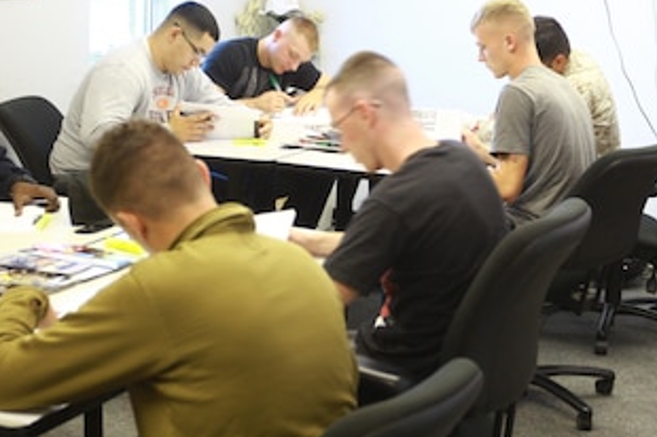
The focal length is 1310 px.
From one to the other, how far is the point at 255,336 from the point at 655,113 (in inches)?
185

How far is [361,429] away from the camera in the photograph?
170cm

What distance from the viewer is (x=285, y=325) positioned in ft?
6.30

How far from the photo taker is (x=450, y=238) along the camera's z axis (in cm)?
266

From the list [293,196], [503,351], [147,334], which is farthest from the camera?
[293,196]

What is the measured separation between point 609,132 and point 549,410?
1.16 metres

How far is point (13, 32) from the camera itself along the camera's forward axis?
513 cm

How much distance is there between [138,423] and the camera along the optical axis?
2.00m

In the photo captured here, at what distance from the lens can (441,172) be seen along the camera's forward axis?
2670 mm

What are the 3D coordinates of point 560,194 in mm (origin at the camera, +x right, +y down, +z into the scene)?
(730, -76, 4097)

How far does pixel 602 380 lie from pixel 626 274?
3.92 feet

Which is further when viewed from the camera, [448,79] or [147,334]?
[448,79]

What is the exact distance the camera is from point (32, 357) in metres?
1.99

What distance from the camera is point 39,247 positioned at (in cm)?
303

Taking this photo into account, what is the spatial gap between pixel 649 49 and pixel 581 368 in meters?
2.25

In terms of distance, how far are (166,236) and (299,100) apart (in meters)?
3.52

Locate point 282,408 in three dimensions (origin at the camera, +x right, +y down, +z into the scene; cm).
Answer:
(-6, 27, 190)

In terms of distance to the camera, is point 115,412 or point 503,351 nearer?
point 503,351

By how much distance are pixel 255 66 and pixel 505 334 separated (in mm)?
3314

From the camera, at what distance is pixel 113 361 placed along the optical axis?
193 centimetres

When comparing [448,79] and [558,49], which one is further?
[448,79]

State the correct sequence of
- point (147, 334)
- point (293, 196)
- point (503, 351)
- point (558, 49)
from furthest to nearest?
point (293, 196) > point (558, 49) > point (503, 351) > point (147, 334)

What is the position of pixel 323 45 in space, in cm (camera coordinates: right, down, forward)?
(-3, -91, 690)
